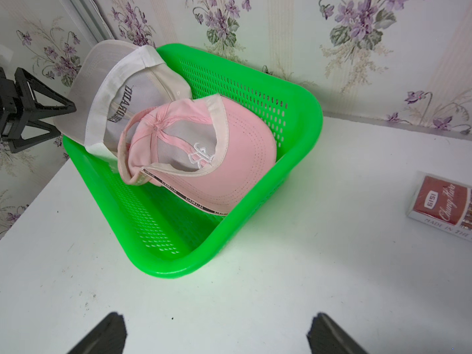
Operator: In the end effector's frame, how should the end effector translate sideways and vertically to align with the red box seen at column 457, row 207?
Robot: Right by 256 millimetres, down by 25 millimetres
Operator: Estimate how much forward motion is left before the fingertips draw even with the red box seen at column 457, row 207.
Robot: 145 millimetres
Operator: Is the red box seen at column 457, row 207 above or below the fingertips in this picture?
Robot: Above
